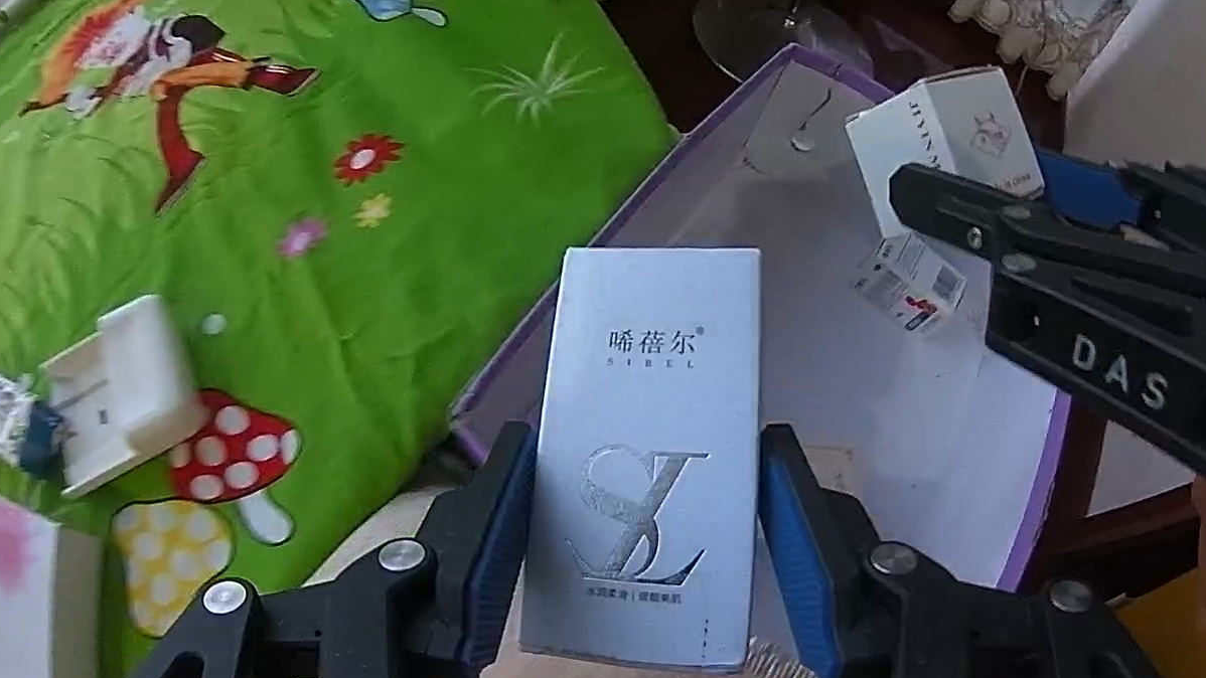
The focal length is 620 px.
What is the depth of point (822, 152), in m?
0.410
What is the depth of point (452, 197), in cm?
27.0
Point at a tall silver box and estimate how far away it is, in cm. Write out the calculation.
Position in the image: (649, 447)
Endpoints: (538, 450), (759, 462)
Size in the image = sqrt((759 - 538)**2 + (462 - 450)**2) = 221 px
Actual size ~ 4.0 cm
Depth = focal length * actual size / size in the image = 620 * 4.0 / 221 = 11.2 cm
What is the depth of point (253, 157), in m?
0.264
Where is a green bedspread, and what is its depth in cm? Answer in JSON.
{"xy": [252, 105], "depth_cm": 27.9}
